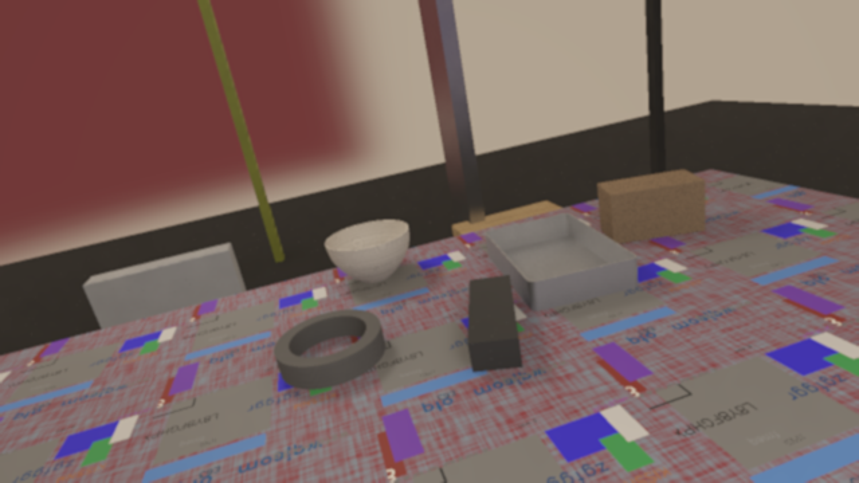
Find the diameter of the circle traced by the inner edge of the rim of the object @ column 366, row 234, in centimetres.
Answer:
11 cm
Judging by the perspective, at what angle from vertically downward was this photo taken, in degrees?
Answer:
71 deg
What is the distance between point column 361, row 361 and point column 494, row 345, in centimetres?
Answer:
12 cm
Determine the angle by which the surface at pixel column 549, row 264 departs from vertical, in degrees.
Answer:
90 deg
